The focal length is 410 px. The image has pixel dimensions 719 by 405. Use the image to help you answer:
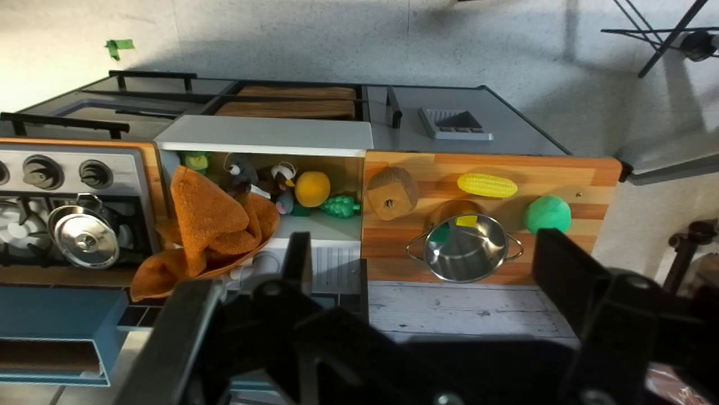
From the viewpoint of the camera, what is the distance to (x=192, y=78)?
3.221 feet

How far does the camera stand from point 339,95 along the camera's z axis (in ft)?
2.997

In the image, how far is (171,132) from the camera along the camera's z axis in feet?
2.110

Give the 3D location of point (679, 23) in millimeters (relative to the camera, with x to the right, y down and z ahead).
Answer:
(730, -412, 944)

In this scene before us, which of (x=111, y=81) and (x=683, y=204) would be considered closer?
(x=111, y=81)

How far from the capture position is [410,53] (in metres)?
1.011

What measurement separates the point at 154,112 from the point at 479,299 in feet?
2.149

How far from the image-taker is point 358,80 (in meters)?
1.041

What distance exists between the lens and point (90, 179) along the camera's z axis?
60.2 centimetres

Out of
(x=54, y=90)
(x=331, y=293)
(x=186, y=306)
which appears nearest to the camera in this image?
(x=186, y=306)

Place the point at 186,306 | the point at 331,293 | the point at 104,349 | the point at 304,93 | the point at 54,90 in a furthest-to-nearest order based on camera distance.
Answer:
the point at 54,90, the point at 304,93, the point at 331,293, the point at 104,349, the point at 186,306

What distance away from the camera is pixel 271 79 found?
104.4 cm

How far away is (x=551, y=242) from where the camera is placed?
149mm

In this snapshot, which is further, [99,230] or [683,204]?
[683,204]

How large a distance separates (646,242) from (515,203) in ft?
2.889

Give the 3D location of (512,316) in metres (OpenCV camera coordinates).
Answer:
(0.237, 0.177, 0.645)

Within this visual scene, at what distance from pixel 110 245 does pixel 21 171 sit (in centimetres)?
16.2

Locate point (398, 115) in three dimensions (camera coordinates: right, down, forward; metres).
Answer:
(0.070, -0.161, 0.749)

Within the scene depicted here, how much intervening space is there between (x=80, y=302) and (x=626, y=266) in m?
1.422

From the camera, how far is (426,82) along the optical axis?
104.3 cm

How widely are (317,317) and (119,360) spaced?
0.656 metres

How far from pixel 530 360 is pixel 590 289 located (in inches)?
1.97
